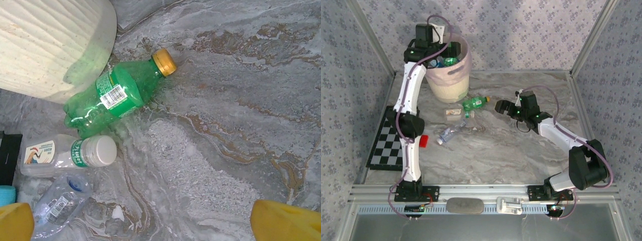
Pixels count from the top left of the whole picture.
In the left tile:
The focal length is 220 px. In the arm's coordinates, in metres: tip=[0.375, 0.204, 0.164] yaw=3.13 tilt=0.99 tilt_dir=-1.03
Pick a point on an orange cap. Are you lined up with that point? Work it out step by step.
Orange cap: at (164, 62)
Going straight down, the gripper lands at: (241, 209)
Offset right in the image ~ -0.047 m
Offset up in the image ~ 0.159 m
Image right, in the arm's axes = (cos(yaw), sin(yaw)) = (cos(3.13), sin(3.13)) = (-1.000, 0.012)
Image up, in the arm's axes = (-sin(yaw), cos(yaw)) = (-0.012, -1.000)
Move = offset right * image right + offset up * image up = -0.047 * (-1.000, 0.012) + 0.159 * (-0.012, -1.000) = (0.045, -0.160) m
Target = tip + move = (0.375, 0.204) + (0.045, -0.160) = (0.420, 0.044) m
Distance to move = sqrt(0.045**2 + (-0.160)**2) = 0.166 m
Lined up (within 0.02 m)? 0.166 >= 0.02, so no
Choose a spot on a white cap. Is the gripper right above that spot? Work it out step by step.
White cap: at (105, 150)
Going straight down, the gripper lands at: (241, 209)
Offset right in the image ~ -0.143 m
Offset up in the image ~ 0.073 m
Image right, in the arm's axes = (cos(yaw), sin(yaw)) = (cos(3.13), sin(3.13)) = (-1.000, 0.012)
Image up, in the arm's axes = (-sin(yaw), cos(yaw)) = (-0.012, -1.000)
Move = offset right * image right + offset up * image up = -0.143 * (-1.000, 0.012) + 0.073 * (-0.012, -1.000) = (0.142, -0.075) m
Target = tip + move = (0.375, 0.204) + (0.142, -0.075) = (0.517, 0.129) m
Distance to move = sqrt(0.142**2 + (-0.075)**2) = 0.161 m
Lined up (within 0.02 m)? 0.161 >= 0.02, so no
